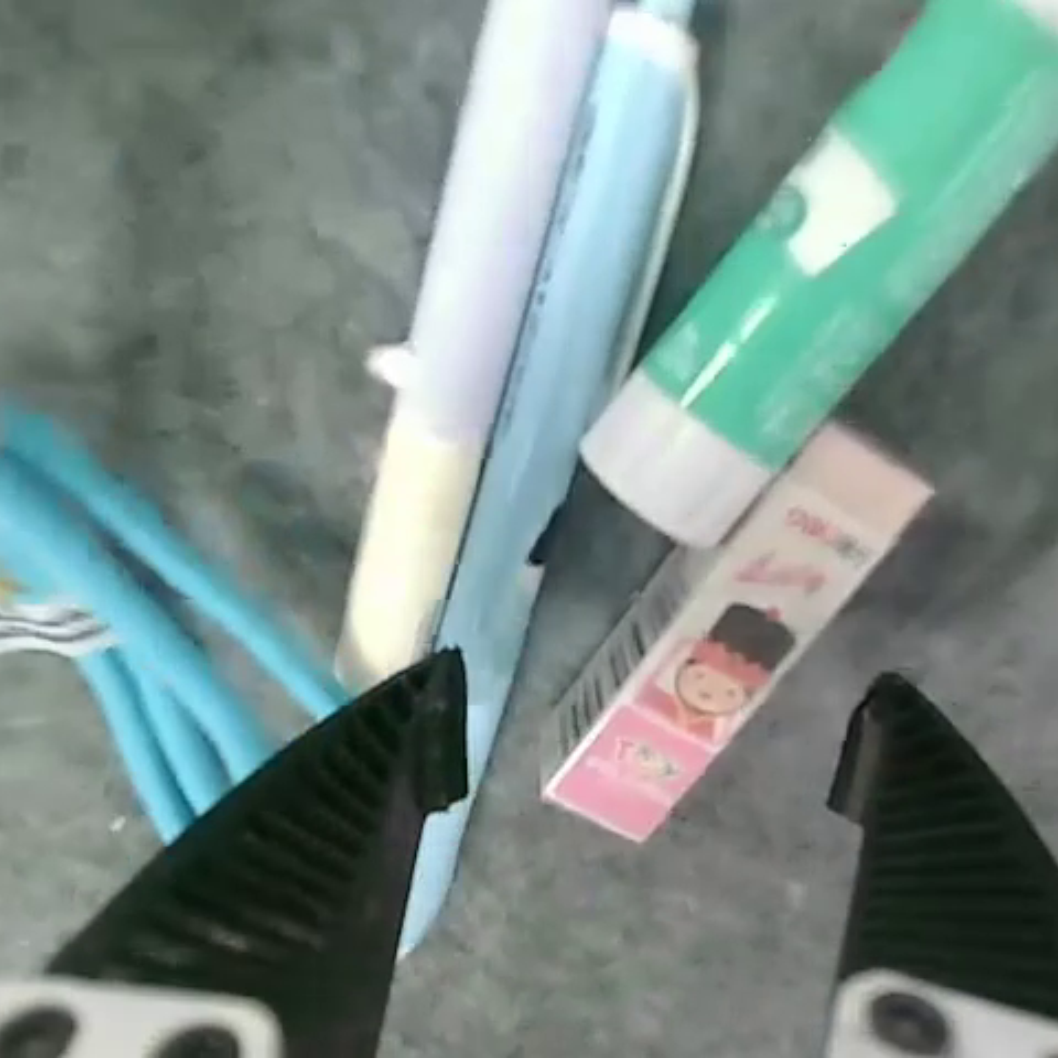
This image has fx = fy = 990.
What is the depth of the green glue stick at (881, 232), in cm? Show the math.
True size ≈ 1.9 cm
Edge pixels: (801, 162), (940, 283)
Apparent size = sqrt((940 - 801)^2 + (283 - 162)^2) = 184 px
Distance = focal length * true size / apparent size = 990 * 1.9 / 184 = 10.2 cm
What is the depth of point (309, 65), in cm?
11.3
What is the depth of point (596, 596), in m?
0.135
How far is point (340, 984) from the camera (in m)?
0.085
